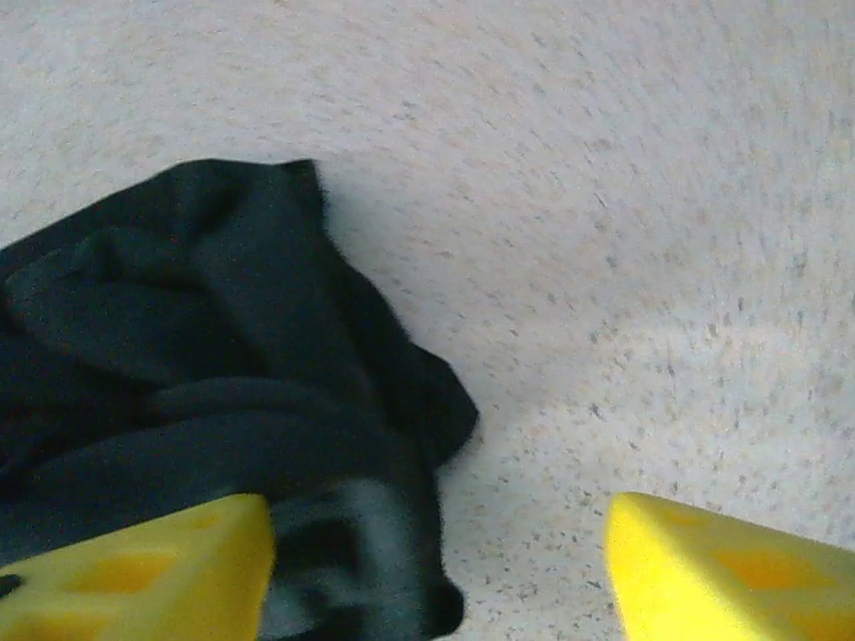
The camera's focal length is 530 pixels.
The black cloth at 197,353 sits 0.109 meters from the gripper's fingertips.
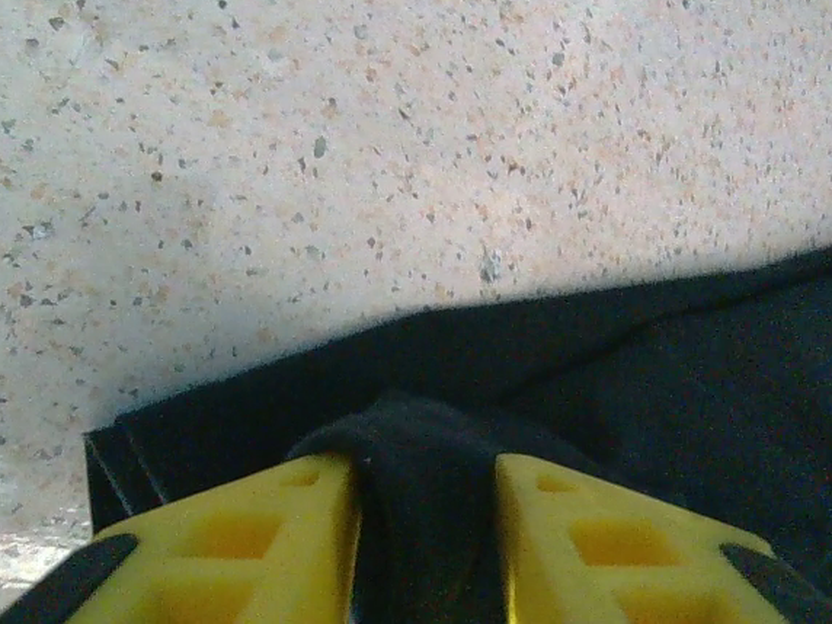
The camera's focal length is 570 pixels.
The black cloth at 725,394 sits 0.163 meters from the gripper's fingertips.
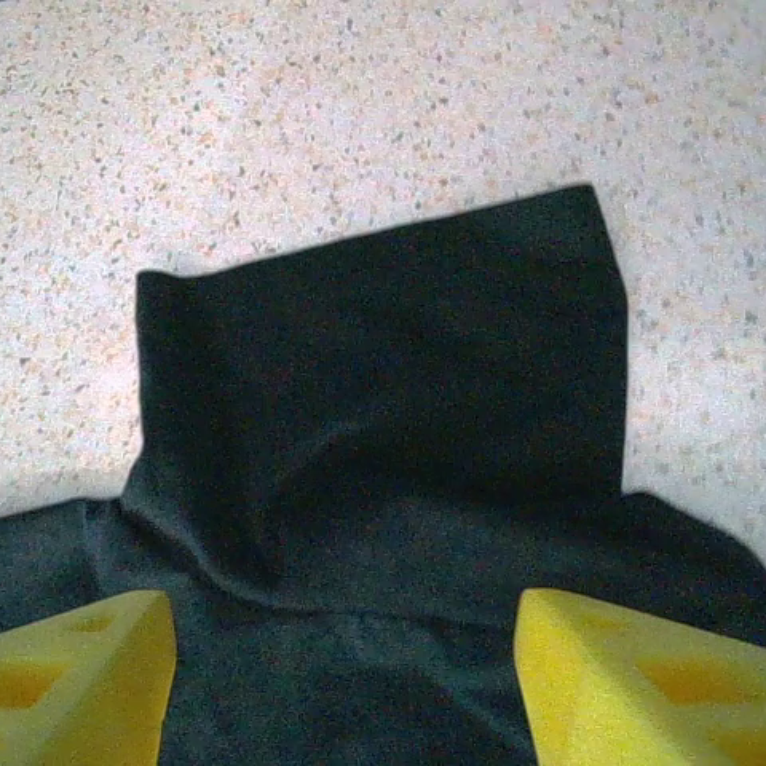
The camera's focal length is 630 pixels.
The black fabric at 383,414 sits 0.122 meters from the gripper's fingertips.
